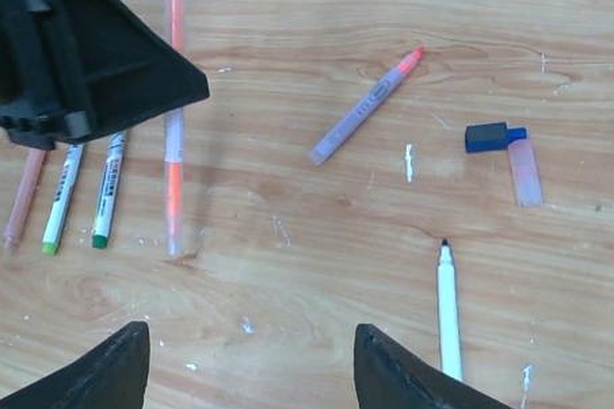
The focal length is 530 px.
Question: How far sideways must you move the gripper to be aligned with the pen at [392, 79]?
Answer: Estimate: 9.5 centimetres to the right.

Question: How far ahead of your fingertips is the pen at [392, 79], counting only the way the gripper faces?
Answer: About 23.1 centimetres.

